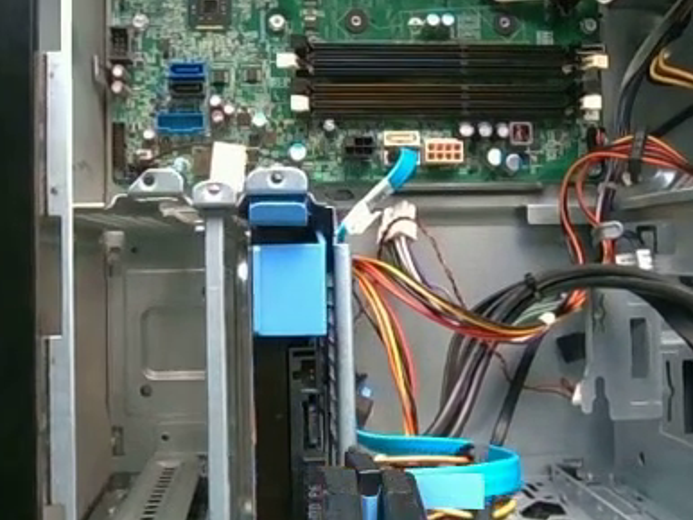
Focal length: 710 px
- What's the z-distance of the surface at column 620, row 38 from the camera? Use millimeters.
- Somewhere near 374 mm.
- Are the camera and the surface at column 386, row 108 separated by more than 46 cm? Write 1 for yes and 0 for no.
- 0
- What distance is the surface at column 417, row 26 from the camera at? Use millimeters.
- Approximately 353 mm.
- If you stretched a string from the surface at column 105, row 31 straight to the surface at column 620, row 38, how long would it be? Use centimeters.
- About 26.3 cm.
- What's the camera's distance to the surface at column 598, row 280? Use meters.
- It's about 0.299 m away.
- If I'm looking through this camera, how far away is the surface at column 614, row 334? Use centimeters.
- That's 32.0 cm.
